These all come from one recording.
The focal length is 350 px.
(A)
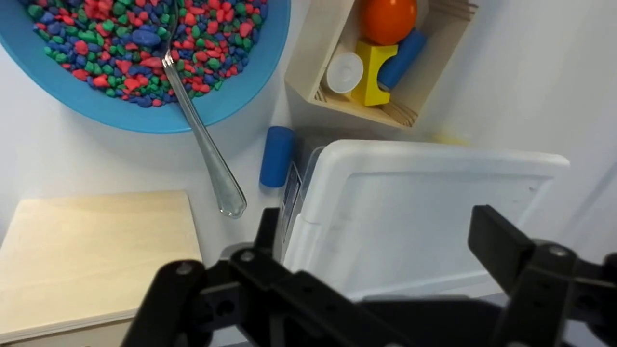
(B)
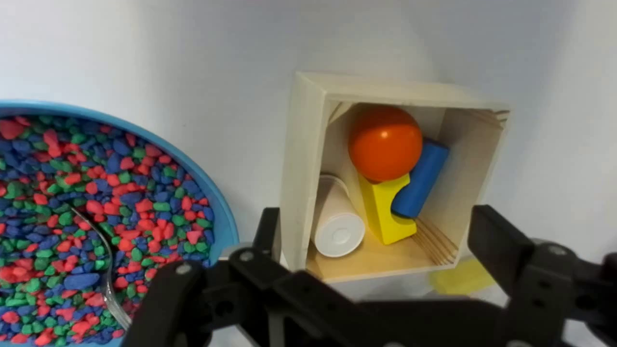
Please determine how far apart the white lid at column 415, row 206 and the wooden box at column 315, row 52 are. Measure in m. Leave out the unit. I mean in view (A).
0.172

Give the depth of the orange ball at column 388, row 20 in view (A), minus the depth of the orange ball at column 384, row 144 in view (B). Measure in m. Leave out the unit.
0.084

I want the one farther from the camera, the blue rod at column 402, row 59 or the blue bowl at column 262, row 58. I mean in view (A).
blue rod

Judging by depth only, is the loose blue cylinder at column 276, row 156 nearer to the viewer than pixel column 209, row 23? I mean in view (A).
no

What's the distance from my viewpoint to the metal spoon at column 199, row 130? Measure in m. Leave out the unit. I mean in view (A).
0.268

